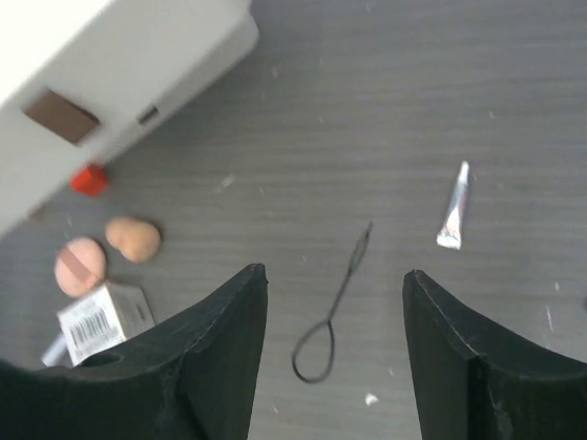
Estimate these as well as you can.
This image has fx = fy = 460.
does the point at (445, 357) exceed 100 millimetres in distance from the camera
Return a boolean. False
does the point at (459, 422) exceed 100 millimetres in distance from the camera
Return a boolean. False
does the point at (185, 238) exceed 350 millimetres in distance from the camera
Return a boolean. True
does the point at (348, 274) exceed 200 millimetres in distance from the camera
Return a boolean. True
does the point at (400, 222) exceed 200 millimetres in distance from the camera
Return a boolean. True
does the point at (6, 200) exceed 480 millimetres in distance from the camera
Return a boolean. False
